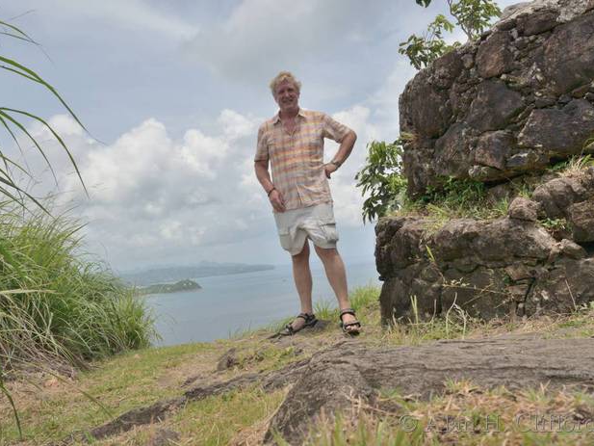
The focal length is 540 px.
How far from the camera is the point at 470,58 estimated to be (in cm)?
433

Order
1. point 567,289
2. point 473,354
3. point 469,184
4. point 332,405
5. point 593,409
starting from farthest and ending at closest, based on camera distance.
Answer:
1. point 469,184
2. point 567,289
3. point 473,354
4. point 332,405
5. point 593,409

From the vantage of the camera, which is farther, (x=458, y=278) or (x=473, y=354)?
(x=458, y=278)

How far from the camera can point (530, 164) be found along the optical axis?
13.0 ft

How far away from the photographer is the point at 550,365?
4.88 feet

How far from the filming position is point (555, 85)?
152 inches

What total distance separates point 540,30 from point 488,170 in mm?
1059

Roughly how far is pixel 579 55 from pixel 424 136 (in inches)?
54.3

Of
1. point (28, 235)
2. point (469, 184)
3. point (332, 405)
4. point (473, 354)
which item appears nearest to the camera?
point (332, 405)

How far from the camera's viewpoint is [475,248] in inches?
147

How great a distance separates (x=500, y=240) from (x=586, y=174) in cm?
68

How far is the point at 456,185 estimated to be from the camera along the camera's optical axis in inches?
176

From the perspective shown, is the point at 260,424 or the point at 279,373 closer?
the point at 260,424

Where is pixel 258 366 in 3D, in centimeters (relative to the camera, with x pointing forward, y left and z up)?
(386, 28, -103)

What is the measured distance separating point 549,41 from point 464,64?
0.65m

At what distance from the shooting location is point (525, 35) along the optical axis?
13.2ft

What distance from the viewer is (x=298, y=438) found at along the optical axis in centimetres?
136

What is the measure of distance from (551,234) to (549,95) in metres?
1.06

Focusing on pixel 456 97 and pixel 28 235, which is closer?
pixel 456 97

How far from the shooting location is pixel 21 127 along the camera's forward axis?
1.46 m

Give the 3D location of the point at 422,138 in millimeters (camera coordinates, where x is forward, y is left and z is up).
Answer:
(4815, -1112, 754)

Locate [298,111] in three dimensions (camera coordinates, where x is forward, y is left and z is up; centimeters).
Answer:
(494, -2, 102)

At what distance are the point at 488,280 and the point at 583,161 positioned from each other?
1.03 metres
